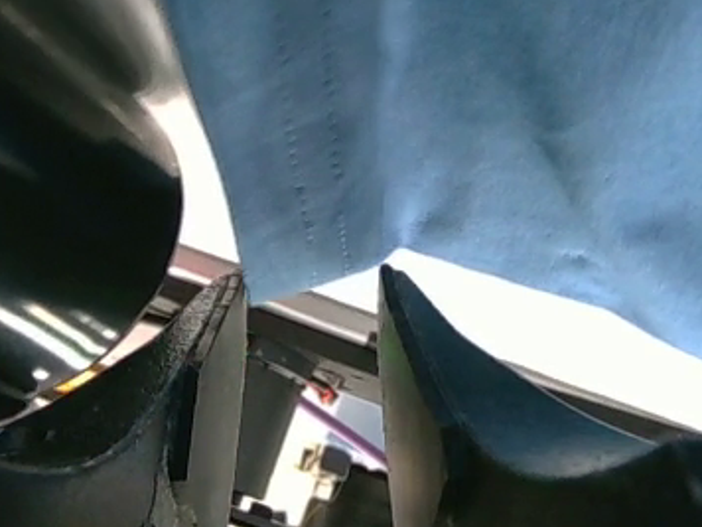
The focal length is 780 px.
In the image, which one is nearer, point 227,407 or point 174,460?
point 174,460

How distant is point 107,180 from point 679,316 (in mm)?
102

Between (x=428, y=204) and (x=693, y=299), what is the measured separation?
48mm

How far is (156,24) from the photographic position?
12.9 centimetres

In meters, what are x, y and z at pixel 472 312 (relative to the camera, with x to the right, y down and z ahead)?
(0.035, 0.014, 0.228)

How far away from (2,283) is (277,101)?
49 mm

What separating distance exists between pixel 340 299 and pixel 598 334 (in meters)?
0.087

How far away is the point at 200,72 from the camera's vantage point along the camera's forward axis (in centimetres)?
9.6

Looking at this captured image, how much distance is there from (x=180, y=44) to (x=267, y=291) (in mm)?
61

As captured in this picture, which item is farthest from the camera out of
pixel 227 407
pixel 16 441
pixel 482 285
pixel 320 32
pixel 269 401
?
pixel 269 401

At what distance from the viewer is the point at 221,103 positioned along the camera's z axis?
0.333ft

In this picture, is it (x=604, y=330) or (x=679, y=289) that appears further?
(x=604, y=330)

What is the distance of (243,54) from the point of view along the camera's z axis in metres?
0.096

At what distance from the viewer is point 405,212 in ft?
0.468

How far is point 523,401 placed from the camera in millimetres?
87

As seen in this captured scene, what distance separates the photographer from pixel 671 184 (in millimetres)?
112

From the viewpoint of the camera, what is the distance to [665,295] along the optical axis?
0.136 meters

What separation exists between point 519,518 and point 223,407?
0.069 m

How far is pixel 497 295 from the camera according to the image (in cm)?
20.7

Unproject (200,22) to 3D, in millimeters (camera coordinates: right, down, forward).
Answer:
(-18, -29, 89)

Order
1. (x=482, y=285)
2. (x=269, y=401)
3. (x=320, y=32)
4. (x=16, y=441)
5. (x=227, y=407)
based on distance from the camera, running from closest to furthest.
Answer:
(x=16, y=441), (x=320, y=32), (x=227, y=407), (x=482, y=285), (x=269, y=401)

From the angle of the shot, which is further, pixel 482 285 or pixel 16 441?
pixel 482 285

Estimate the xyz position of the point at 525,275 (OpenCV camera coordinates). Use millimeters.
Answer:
(34, 2, 156)
